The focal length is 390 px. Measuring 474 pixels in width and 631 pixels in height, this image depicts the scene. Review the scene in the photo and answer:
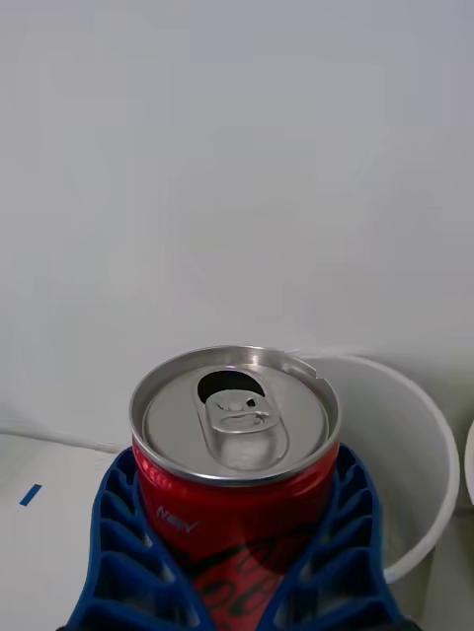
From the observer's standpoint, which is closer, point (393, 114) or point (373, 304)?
point (393, 114)

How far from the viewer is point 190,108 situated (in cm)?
29.1

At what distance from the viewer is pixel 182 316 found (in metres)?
0.40

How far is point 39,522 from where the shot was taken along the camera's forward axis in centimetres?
57.3

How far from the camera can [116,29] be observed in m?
0.27

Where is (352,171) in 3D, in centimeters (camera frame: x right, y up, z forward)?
(8.6, 10.7, 28.0)

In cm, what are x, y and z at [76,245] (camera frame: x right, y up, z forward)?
(-15.9, 7.5, 39.4)

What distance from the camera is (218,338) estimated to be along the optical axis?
40.5 centimetres

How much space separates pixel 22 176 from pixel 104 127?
0.11m

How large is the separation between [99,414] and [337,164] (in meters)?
0.48

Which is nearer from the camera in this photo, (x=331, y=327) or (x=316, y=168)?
(x=316, y=168)

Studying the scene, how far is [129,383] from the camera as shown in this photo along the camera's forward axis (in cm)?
50.5

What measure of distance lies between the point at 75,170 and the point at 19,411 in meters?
0.47

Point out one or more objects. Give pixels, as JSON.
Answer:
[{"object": "can", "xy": [235, 463]}]

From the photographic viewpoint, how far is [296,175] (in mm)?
294

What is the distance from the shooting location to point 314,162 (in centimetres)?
28.5

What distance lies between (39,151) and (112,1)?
0.14 m

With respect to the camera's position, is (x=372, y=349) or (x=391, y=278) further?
(x=372, y=349)
